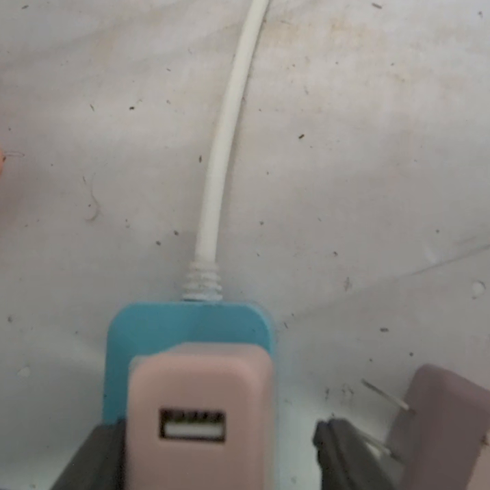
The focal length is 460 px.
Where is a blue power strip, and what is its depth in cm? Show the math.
Position in the image: (149, 326)
Edge pixels: (105, 370), (259, 309)
Apparent span = √((259 - 105)² + (370 - 309)²) = 166 px
Real span ≈ 4.8 cm
Depth = focal length · real span / apparent span = 460 · 4.8 / 166 = 13.3 cm
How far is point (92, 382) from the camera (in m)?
0.163
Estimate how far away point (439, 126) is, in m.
0.167
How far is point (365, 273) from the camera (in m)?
0.159
